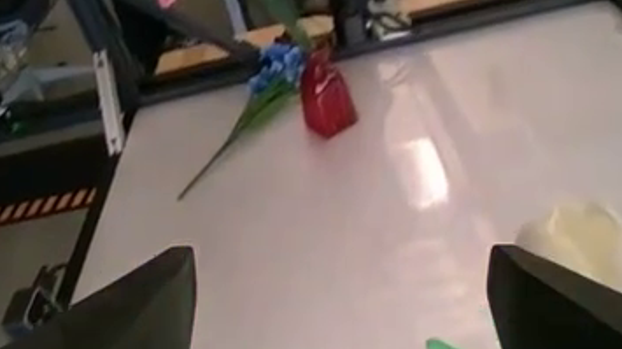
Q1. What's the depth to the spot at pixel (223, 149)?
A1. Its depth is about 74.5 centimetres.

Q2. what is distance of the spot at pixel (417, 104) to the camera
A2. Somewhere near 72.4 centimetres.

Q3. Estimate how far from the lens the spot at pixel (48, 176) is.
A3. That's 242.5 centimetres.

Q4. What distance separates the spot at pixel (21, 9) from the camera?
A4. The spot at pixel (21, 9) sits about 255.6 centimetres away.

Q5. Is the spot at pixel (7, 42) or the spot at pixel (137, 32) the nearer one?
A5. Going with the spot at pixel (137, 32).

Q6. At what distance from the camera does the spot at pixel (288, 185) appear?
A6. That's 66.0 centimetres.

Q7. distance from the spot at pixel (7, 42) to the spot at pixel (21, 9)?
A7. Approximately 18.4 centimetres.

